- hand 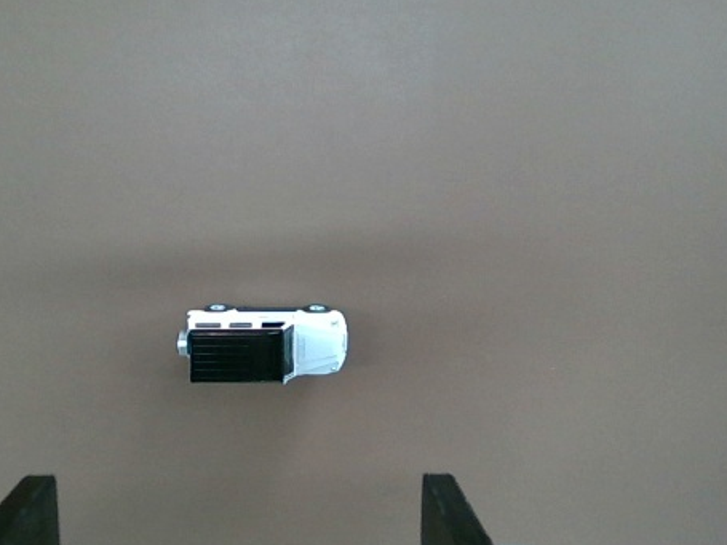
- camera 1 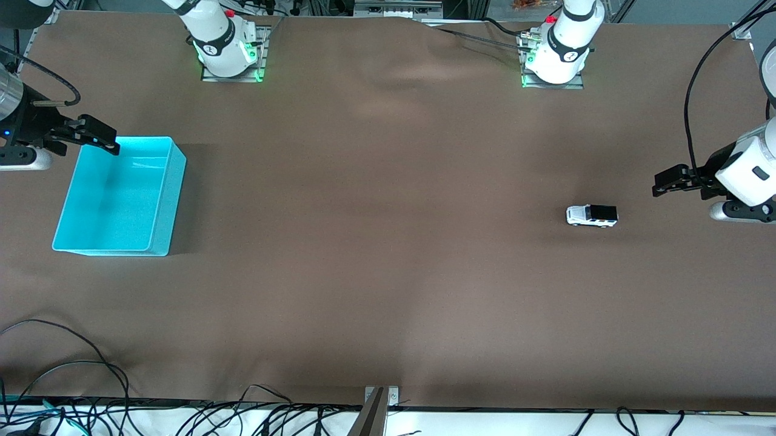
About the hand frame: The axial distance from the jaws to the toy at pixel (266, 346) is 11.5 inches.
